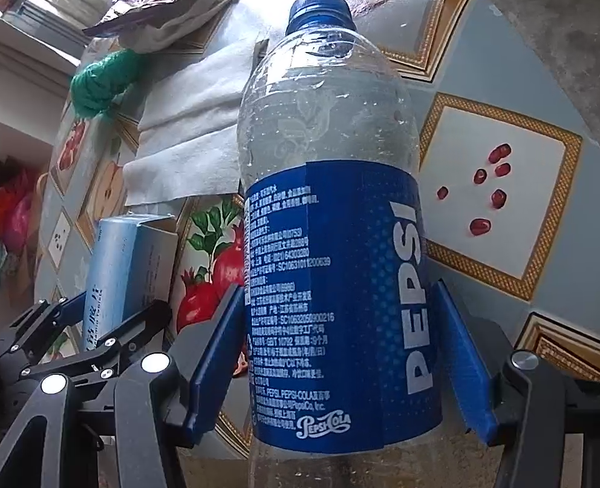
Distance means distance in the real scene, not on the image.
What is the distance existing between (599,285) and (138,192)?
30.8 centimetres

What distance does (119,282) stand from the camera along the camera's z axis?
0.215 metres

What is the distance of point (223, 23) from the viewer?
272mm

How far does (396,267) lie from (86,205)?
378 millimetres

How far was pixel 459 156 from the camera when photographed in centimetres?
13.8

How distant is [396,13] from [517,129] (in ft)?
0.324

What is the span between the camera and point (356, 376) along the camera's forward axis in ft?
0.296

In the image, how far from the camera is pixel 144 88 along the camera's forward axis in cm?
33.6

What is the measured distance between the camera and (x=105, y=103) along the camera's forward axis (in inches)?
14.42

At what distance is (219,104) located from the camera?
243 millimetres

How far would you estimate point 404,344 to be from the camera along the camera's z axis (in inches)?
3.71

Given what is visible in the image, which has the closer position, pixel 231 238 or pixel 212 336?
pixel 212 336

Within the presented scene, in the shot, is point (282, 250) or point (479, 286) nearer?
point (282, 250)

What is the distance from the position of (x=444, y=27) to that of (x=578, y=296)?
139 millimetres

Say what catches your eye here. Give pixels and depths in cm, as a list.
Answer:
- empty Pepsi bottle (335, 252): 9.6 cm

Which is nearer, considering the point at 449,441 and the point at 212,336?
the point at 212,336

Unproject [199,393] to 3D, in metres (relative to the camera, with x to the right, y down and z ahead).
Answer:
(-0.024, 0.035, 0.080)

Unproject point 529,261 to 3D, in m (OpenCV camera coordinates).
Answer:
(0.081, 0.008, 0.115)
